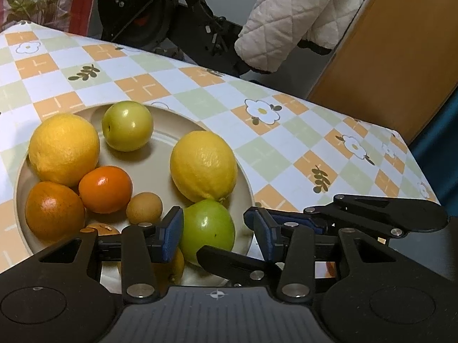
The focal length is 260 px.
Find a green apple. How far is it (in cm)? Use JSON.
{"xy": [127, 123], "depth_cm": 21.2}
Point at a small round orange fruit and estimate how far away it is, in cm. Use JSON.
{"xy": [54, 212], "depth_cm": 14.0}
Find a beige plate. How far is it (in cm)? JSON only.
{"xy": [146, 166], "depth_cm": 23.3}
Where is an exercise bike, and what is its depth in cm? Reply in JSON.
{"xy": [140, 10], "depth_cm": 99.0}
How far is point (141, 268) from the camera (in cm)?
7.0
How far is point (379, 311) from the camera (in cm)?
4.4
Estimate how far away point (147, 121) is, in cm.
22.6
